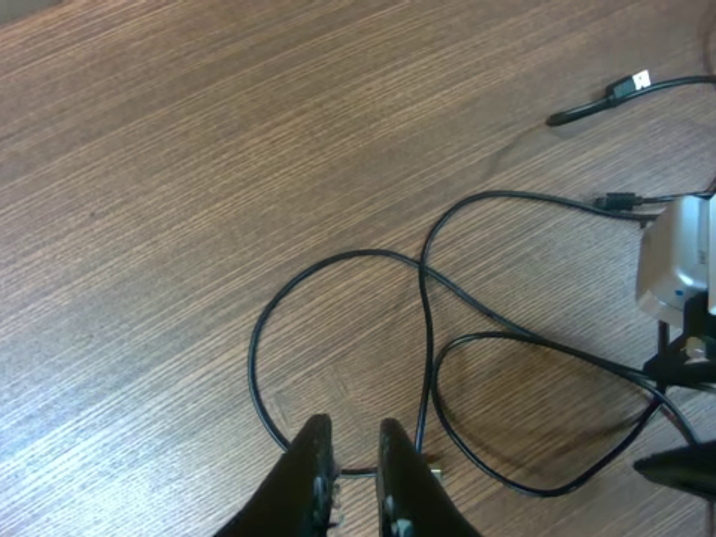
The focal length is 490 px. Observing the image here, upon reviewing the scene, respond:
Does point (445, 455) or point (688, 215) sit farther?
point (445, 455)

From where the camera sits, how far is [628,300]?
0.936 ft

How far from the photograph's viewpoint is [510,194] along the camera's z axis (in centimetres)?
29.4

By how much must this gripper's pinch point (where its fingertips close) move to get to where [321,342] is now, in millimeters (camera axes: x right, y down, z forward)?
(-20, 7, 176)

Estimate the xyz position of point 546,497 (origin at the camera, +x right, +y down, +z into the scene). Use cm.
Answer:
(10.2, 12.4, 25.9)

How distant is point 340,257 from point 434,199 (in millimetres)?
68

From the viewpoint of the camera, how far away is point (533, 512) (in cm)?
25.7

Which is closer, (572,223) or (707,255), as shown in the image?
(707,255)

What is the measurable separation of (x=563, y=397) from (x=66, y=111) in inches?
13.33

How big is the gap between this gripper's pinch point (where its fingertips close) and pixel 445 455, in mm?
185

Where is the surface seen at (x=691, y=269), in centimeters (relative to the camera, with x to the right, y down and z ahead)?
(10.6, 0.0, 15.2)

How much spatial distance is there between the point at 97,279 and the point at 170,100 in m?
0.117

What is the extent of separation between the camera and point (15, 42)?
0.300 meters

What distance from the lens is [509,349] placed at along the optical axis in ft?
0.903

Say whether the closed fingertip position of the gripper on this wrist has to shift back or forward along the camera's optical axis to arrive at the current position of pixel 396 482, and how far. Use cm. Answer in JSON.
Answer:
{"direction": "back", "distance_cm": 2.8}

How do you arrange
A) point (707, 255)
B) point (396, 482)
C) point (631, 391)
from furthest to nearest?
point (631, 391), point (707, 255), point (396, 482)

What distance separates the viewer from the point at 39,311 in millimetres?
266

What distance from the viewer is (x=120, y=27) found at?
1.005 ft

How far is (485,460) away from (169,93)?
285 mm

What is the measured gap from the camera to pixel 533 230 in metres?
0.291

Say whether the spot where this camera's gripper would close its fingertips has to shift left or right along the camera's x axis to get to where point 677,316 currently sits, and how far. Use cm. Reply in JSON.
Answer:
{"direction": "right", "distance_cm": 10.9}

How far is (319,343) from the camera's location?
10.65 inches

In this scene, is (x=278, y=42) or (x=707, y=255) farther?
(x=278, y=42)

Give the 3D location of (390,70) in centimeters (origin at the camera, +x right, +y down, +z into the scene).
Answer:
(2.1, -12.7, 31.0)

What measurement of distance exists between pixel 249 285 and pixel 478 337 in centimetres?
13.3

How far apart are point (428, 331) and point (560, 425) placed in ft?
0.293

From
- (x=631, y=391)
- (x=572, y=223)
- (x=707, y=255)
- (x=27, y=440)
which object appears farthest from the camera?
(x=572, y=223)
